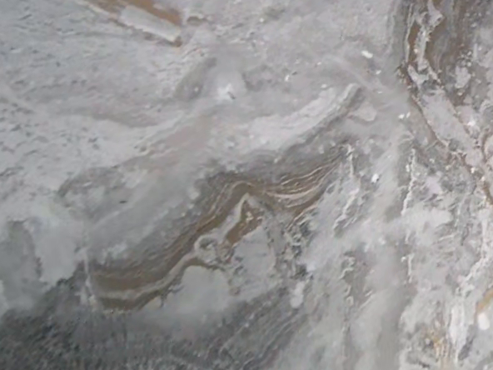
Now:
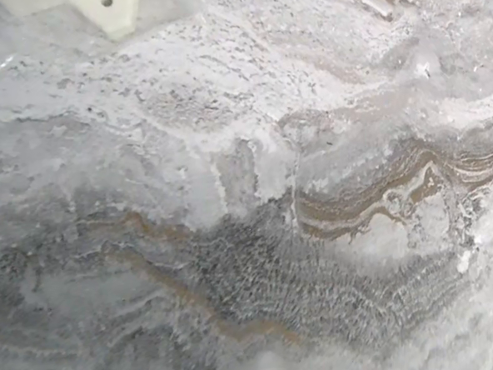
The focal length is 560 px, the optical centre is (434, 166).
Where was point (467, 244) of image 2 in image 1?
[299, 275]
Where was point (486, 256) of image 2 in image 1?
[323, 282]
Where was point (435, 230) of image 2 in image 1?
[260, 268]
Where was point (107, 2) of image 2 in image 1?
out of view
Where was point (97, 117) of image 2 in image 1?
out of view
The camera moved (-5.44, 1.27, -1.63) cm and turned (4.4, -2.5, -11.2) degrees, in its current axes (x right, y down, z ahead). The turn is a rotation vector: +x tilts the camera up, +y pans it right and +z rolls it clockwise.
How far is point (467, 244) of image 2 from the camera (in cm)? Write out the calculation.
Same point in image 1: (299, 275)
Lens distortion: small, but non-square pixels can throw off triangulation
Estimated depth ≈ 19.6 cm
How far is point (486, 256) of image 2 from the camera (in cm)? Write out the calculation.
Same point in image 1: (323, 282)
Lens distortion: small, but non-square pixels can throw off triangulation
Estimated depth ≈ 19.6 cm
